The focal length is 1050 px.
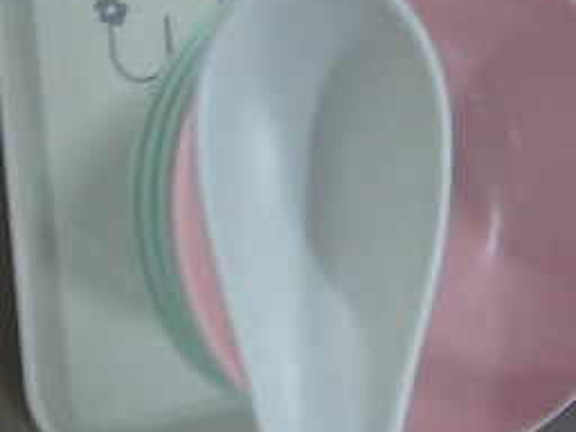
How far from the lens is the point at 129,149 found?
0.343m

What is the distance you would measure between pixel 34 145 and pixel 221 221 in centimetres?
18.1

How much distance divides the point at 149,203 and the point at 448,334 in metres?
0.100

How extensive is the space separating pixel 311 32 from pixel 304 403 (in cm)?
6.1

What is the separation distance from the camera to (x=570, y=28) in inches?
11.29

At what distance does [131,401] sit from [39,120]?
0.318 feet

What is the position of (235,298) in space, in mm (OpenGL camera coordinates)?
(-8, -12, -157)

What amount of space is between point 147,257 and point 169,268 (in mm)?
17

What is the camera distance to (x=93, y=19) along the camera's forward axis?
1.096 feet

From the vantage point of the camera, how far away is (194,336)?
0.271m

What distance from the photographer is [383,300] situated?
161mm

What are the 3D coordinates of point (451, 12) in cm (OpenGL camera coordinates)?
(4.6, 5.7, -29.1)

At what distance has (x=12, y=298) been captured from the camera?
331mm

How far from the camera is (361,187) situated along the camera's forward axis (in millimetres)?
168

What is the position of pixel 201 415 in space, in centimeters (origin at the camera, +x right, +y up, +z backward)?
(-2.9, -6.6, -36.0)

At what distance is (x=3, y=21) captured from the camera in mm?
316

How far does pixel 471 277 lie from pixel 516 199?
0.027m

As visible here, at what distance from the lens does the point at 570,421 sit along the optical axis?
1.395 feet
